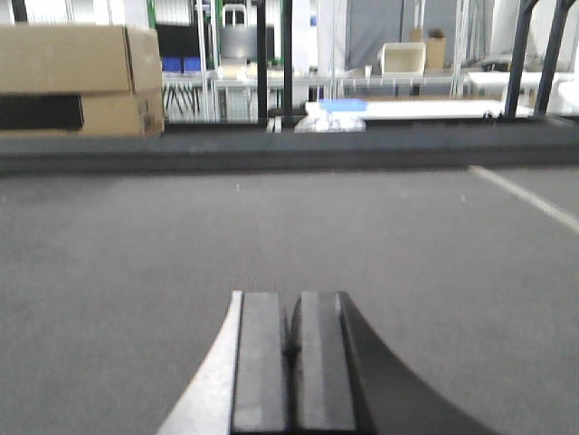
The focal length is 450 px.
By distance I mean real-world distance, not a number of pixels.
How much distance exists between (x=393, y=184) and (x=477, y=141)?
0.272 meters

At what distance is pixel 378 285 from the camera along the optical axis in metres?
0.492

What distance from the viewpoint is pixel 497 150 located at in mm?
1002

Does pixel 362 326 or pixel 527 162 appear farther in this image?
pixel 527 162

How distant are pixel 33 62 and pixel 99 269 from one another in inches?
22.53

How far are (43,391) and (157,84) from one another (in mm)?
917

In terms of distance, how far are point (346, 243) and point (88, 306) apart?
1.037 feet

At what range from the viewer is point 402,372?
8.9 centimetres

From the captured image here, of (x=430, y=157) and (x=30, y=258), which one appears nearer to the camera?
(x=30, y=258)

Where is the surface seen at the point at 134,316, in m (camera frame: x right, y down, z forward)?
(-0.150, 0.110, 0.440)

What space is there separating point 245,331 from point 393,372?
33mm

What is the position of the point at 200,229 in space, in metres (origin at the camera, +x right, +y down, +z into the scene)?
(-0.127, 0.037, 0.644)

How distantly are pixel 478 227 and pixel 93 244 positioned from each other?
1.745 feet

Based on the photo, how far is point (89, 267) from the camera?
0.537 m

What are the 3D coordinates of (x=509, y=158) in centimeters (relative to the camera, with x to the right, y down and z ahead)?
(49.1, -10.2, 100.9)

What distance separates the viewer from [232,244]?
1.959 feet

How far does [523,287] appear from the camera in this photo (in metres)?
0.481

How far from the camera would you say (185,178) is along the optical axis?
894 mm

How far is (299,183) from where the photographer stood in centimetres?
86.2

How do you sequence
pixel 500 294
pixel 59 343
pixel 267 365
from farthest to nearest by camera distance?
pixel 500 294
pixel 59 343
pixel 267 365

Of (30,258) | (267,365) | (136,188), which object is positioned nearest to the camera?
(267,365)

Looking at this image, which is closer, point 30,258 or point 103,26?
point 30,258

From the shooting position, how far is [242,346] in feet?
0.315
